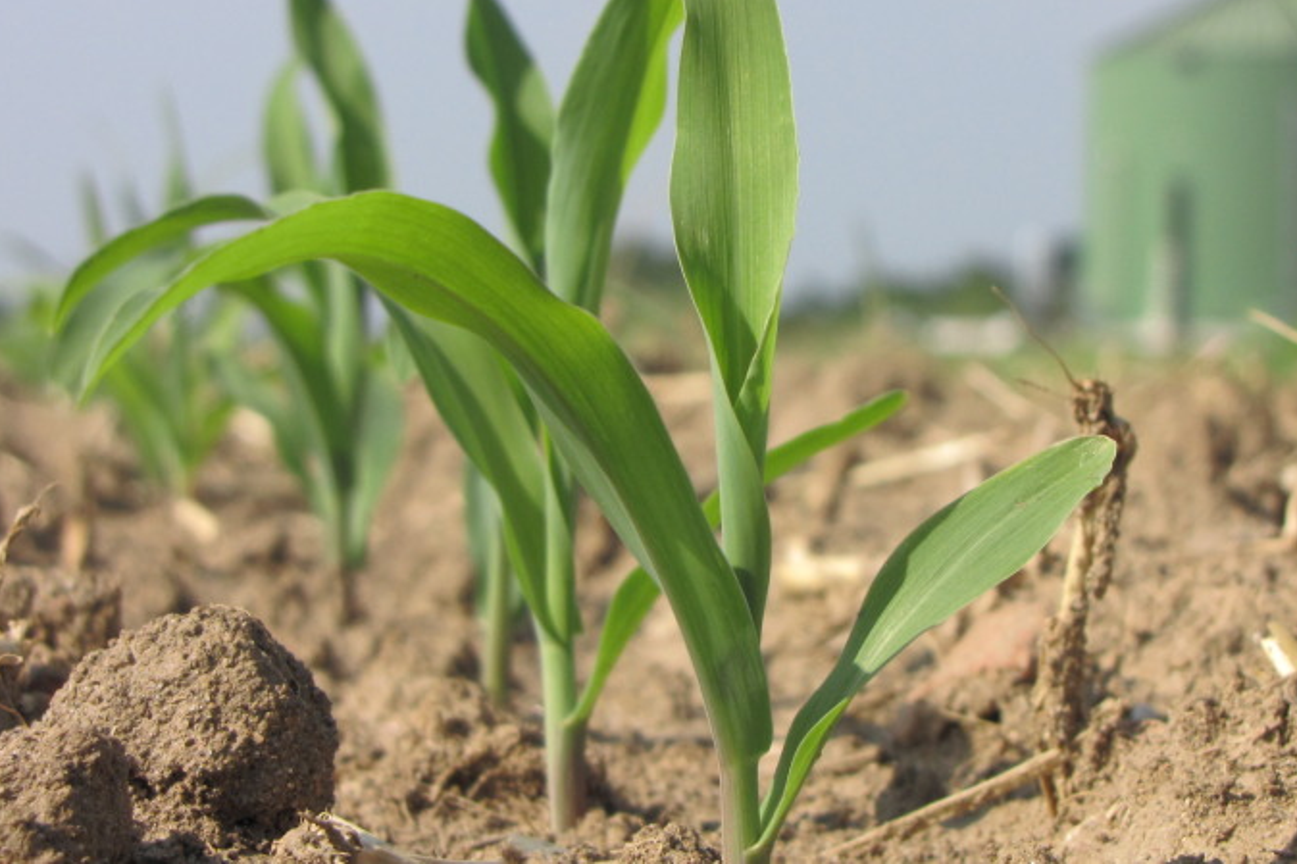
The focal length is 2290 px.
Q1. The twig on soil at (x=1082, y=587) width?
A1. 0.9 cm.

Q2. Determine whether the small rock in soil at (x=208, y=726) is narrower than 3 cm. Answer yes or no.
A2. No.

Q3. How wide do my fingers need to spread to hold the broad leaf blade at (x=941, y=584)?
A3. 1.6 cm.

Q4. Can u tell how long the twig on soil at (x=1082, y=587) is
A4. 8.6 cm.

